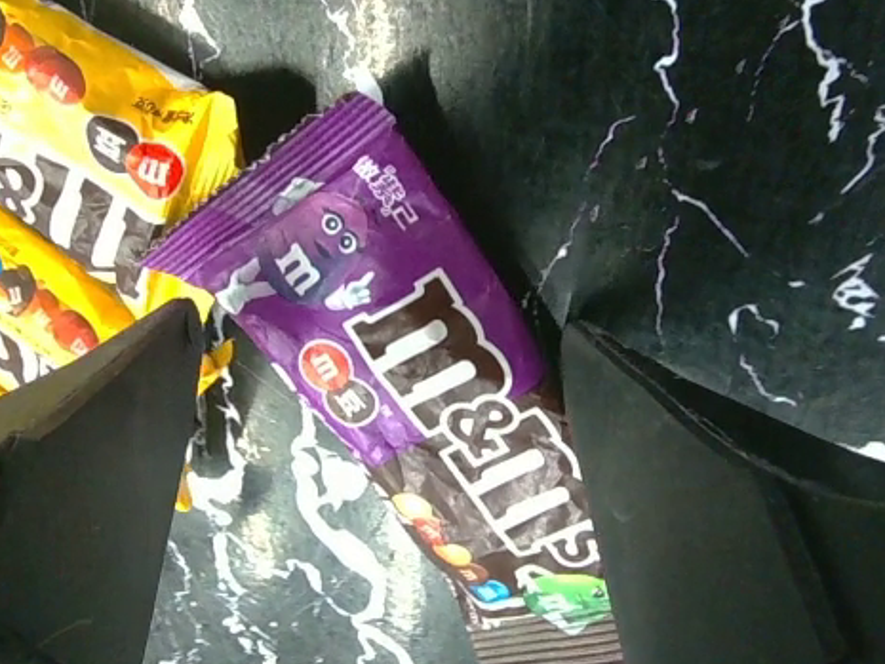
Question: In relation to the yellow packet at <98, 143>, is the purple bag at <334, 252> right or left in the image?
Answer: right

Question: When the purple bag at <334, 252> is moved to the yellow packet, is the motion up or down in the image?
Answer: up

